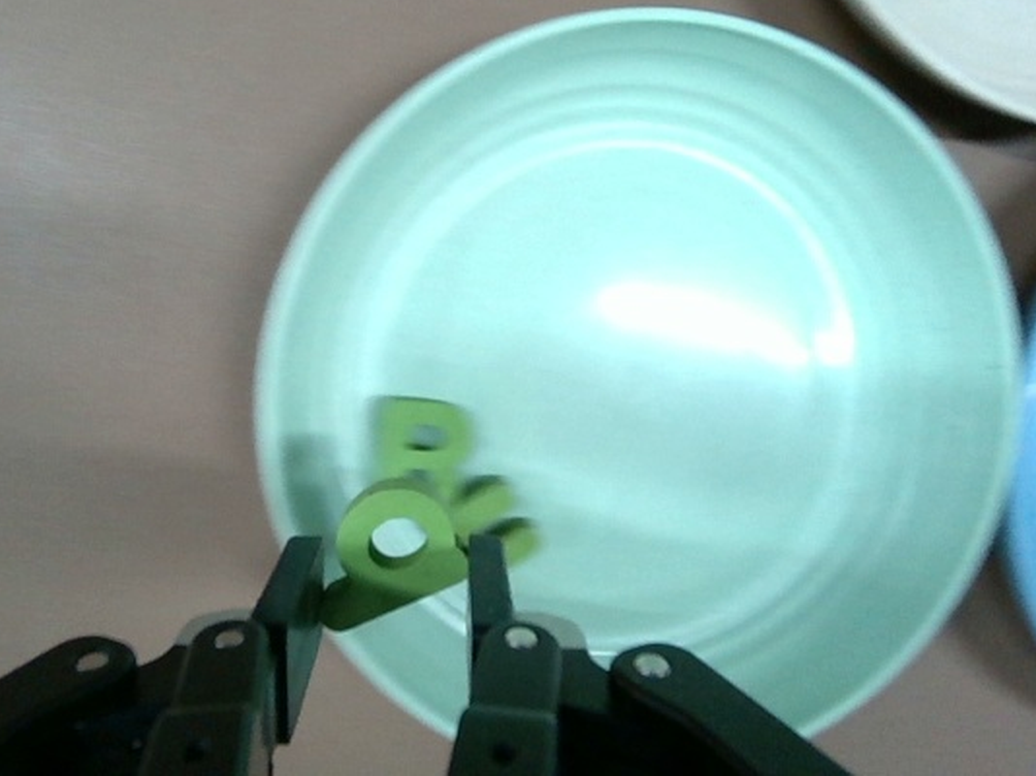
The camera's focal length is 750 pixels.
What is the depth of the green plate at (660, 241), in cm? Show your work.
Real size ~ 19.3 cm
Opposite edges: (314, 198), (1008, 469)
Apparent size = sqrt((1008 - 314)**2 + (469 - 198)**2) = 745 px
Distance from the camera = focal length * real size / apparent size = 750 * 19.3 / 745 = 19.4 cm
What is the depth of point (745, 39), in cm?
18.7
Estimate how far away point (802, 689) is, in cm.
20.3
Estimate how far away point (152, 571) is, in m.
0.206
